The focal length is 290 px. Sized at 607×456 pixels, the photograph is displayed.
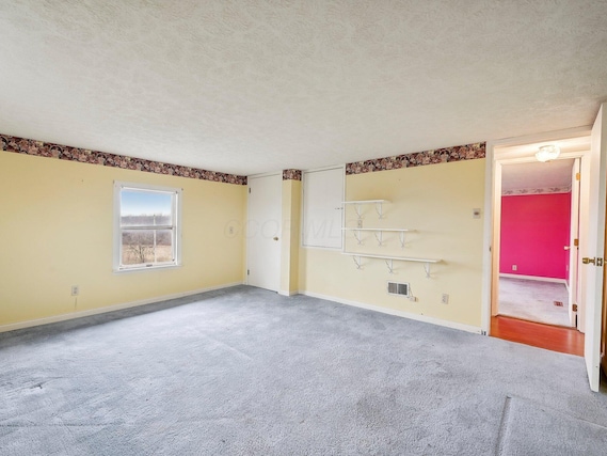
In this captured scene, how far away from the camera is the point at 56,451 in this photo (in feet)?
4.99

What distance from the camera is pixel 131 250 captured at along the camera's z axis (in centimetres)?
430

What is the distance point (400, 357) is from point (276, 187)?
351cm

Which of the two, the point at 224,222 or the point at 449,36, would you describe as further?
the point at 224,222

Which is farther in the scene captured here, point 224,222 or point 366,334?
point 224,222

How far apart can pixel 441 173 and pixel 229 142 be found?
267 cm

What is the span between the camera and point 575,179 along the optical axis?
4023 millimetres

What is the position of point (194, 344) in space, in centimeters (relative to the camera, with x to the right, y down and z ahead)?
(-113, 120, 296)

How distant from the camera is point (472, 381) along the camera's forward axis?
242cm

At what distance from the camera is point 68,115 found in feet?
8.39

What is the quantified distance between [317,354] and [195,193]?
3489 millimetres

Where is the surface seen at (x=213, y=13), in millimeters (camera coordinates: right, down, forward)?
(-422, -1005, 1344)

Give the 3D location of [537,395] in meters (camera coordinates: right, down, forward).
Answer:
(1.74, 1.25, 2.26)

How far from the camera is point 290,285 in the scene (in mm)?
5081

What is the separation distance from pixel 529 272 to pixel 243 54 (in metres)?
8.38

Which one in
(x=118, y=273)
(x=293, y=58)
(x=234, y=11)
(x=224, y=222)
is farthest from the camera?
(x=224, y=222)

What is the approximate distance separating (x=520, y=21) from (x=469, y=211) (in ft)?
8.25

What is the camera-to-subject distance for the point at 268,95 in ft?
7.17

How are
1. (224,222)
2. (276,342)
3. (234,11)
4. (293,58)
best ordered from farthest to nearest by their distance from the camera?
(224,222), (276,342), (293,58), (234,11)

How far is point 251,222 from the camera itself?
19.0ft

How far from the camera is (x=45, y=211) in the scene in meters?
3.42

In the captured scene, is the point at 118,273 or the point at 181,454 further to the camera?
the point at 118,273

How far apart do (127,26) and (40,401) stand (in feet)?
8.10
